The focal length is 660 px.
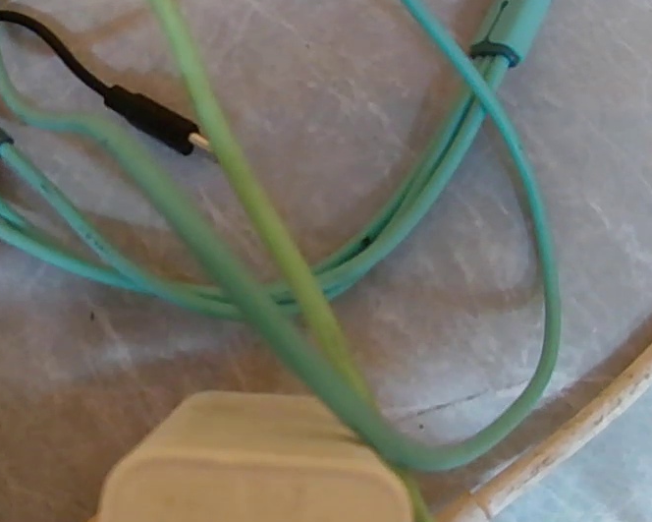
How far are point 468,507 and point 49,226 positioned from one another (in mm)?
118

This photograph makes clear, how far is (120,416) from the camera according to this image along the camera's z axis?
0.475ft

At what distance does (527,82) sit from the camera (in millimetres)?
146

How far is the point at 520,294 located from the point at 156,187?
0.086m

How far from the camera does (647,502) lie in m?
0.143

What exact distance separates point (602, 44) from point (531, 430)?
0.306 feet

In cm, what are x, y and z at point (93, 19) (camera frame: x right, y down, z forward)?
(-5.5, -6.0, 14.6)

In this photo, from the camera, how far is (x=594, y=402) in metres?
0.144

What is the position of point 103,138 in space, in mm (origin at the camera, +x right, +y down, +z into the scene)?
(-51, -29, 146)

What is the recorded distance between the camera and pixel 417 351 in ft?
0.474

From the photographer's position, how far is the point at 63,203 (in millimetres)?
130

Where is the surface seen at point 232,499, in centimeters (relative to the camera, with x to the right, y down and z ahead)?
(-0.8, 2.1, 5.5)

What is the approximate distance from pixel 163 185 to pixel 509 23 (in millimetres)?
86

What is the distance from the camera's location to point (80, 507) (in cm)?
14.4

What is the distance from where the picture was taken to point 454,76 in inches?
5.74

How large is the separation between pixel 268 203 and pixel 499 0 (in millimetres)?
72

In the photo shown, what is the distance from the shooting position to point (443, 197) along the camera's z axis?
145 millimetres

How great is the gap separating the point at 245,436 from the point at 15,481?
111 mm
